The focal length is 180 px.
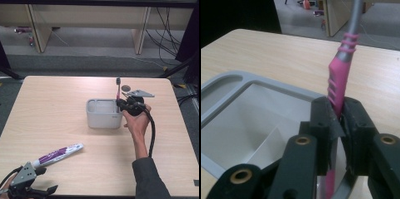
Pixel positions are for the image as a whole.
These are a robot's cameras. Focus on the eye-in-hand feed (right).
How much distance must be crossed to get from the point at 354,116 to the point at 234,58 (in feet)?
1.35

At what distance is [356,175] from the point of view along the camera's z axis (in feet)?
0.25

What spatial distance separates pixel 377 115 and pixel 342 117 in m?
0.17

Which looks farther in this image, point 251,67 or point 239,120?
point 251,67

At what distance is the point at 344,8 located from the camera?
178.9 centimetres

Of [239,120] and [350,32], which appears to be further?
[239,120]

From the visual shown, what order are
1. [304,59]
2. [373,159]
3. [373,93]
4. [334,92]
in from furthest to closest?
[304,59]
[373,93]
[334,92]
[373,159]

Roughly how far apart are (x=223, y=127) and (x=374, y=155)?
12.6cm

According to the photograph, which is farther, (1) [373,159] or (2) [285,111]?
(2) [285,111]

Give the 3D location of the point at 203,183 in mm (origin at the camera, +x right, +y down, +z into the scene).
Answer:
(-117, 102, 228)

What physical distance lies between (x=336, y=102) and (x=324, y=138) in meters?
0.02

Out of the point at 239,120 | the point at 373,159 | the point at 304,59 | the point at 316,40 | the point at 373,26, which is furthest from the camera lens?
the point at 373,26

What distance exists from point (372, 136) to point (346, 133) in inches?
0.52

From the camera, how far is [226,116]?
153 millimetres

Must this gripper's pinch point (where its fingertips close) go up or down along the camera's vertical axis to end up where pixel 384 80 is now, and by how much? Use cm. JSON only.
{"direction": "up", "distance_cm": 3.7}

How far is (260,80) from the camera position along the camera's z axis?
15.9cm

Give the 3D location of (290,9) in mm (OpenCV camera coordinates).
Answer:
(-123, -1211, 2439)

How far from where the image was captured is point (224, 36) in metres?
0.54

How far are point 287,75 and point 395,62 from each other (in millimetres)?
199

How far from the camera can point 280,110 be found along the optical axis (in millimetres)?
175

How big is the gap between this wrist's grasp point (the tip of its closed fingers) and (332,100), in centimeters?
2.1

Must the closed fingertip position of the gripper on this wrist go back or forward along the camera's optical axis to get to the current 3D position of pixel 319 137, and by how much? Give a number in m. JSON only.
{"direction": "back", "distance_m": 0.038}

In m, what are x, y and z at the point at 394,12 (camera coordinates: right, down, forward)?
(0.987, -0.911, 1.795)

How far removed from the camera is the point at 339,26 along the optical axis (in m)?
1.82

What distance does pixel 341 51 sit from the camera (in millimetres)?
81

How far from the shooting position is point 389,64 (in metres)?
0.31

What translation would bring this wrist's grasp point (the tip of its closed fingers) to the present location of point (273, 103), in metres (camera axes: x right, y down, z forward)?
(-0.044, -0.003, 0.060)
